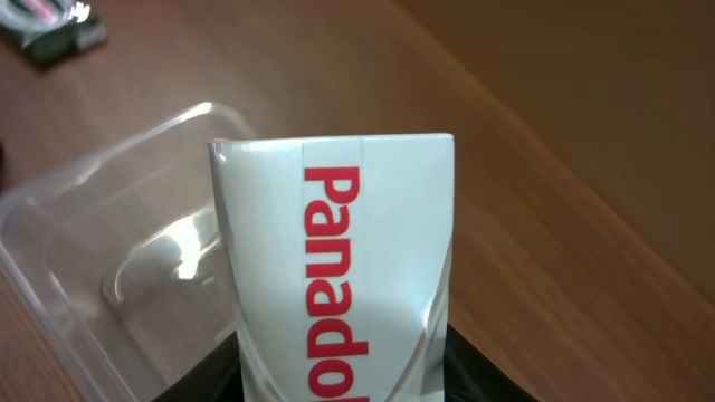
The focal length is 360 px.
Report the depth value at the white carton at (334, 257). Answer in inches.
2.7in
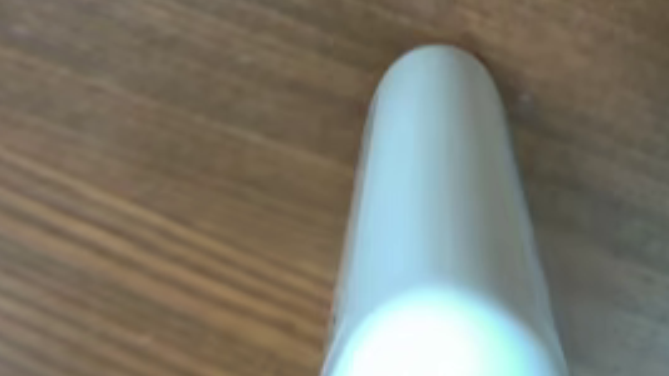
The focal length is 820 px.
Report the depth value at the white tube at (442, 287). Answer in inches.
3.5in
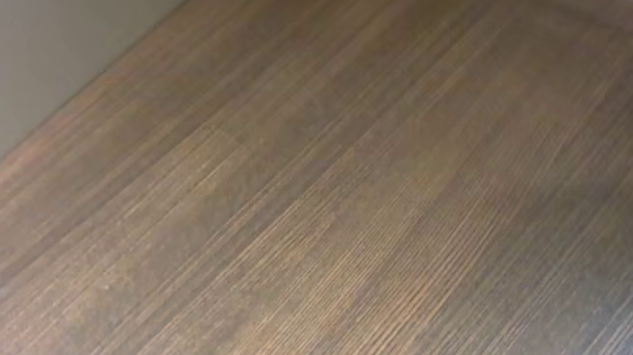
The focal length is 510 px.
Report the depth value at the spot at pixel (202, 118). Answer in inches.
18.0in
